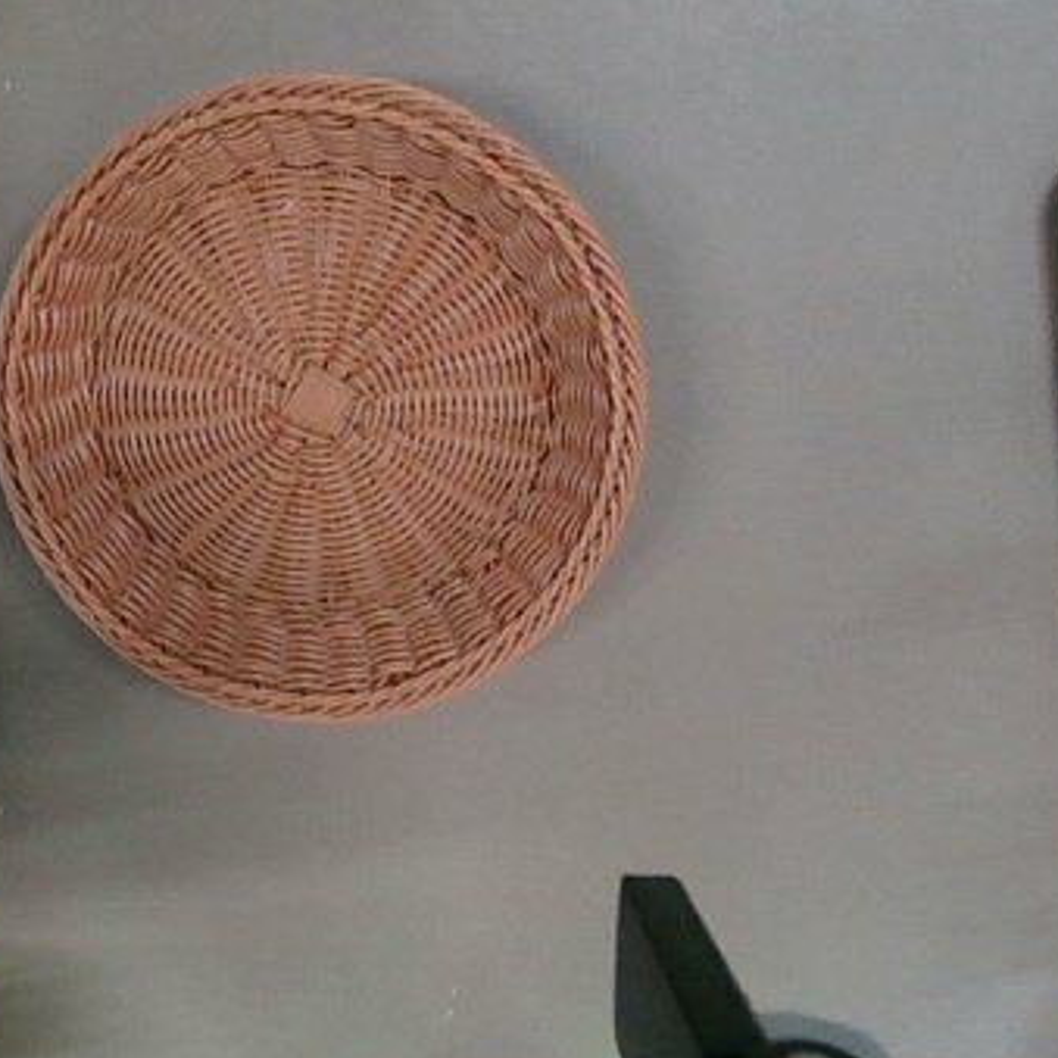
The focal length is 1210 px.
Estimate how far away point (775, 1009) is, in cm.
68.4
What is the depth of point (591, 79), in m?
0.547
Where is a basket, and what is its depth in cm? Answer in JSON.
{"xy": [323, 357], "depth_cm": 57.1}
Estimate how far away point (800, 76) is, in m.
0.544
